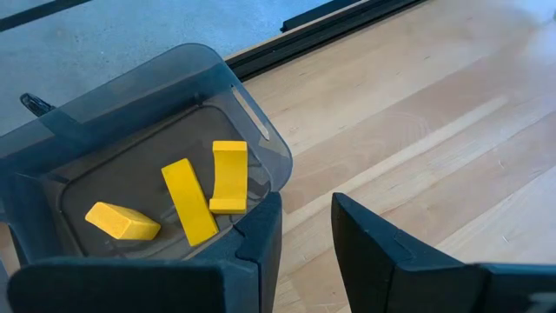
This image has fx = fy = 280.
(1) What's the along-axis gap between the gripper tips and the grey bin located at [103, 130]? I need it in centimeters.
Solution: 15.2 cm.
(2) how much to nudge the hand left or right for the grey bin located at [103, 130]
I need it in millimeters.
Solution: 172 mm to the left.
